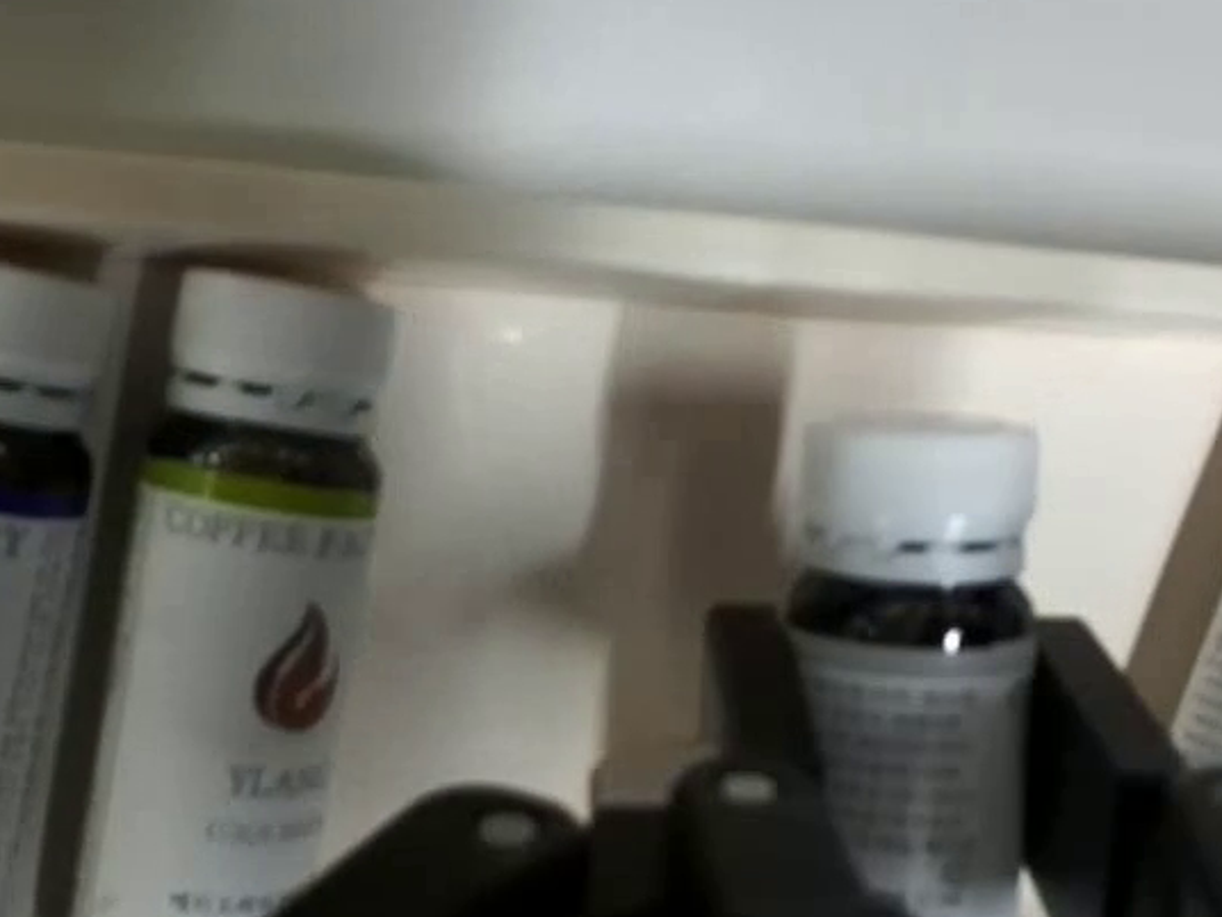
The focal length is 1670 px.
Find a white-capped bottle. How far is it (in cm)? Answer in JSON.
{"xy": [235, 653], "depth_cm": 15.9}
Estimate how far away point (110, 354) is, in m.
0.161
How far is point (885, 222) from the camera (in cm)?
19.7
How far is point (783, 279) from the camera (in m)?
0.171
